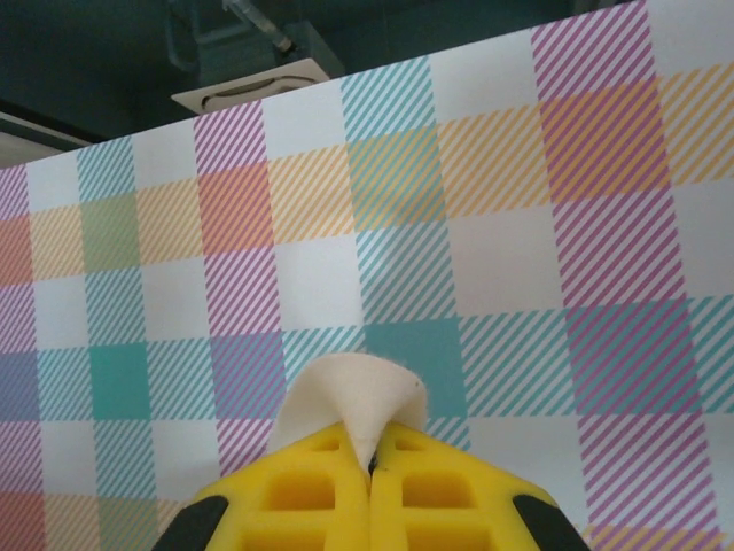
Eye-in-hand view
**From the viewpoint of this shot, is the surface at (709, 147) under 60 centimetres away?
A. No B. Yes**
B

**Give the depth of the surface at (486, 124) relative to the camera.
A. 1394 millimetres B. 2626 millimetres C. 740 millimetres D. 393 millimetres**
D

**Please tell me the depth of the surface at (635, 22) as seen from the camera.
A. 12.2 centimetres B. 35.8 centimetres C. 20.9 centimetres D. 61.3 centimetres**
B

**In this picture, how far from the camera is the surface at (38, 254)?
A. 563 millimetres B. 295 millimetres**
A

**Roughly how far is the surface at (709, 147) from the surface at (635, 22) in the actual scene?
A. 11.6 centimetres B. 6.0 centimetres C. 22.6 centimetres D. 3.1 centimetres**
A

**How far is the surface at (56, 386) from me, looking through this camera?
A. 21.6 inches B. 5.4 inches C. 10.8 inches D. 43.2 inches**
A

